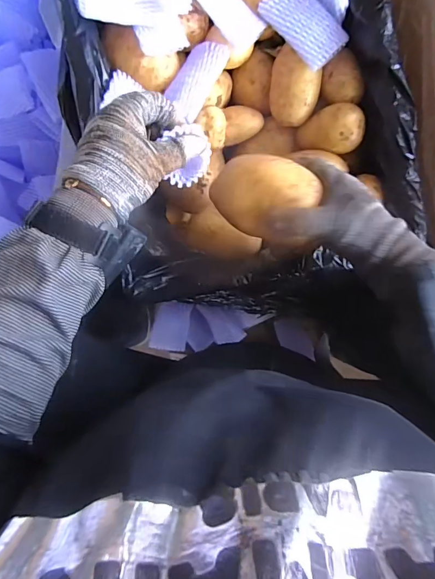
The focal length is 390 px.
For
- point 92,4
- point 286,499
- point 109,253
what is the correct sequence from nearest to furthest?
point 286,499, point 109,253, point 92,4

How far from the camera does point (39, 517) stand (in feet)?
0.587

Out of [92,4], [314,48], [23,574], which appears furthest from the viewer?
[314,48]

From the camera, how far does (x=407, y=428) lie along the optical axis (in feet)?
0.795

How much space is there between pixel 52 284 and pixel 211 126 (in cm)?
27.9

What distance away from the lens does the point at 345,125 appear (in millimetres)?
453

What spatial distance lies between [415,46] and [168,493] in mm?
507

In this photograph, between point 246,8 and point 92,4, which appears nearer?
point 92,4

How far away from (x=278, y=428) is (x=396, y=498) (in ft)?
0.213

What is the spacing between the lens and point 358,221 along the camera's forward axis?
13.13 inches

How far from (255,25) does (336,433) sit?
45.5cm

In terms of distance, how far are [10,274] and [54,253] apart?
0.118 feet

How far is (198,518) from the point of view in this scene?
0.183 metres

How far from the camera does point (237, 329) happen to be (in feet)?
2.342

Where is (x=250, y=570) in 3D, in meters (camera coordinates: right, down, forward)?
(0.013, 0.107, 0.157)

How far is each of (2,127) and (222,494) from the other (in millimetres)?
609

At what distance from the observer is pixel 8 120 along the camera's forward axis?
567mm

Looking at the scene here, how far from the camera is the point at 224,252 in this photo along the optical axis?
1.620ft

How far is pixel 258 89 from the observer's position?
0.512 meters

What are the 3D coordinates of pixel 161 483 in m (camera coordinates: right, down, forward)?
(-0.026, 0.091, 0.190)

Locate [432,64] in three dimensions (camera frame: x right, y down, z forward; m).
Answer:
(0.232, -0.244, 0.410)

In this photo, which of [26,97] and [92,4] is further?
[26,97]
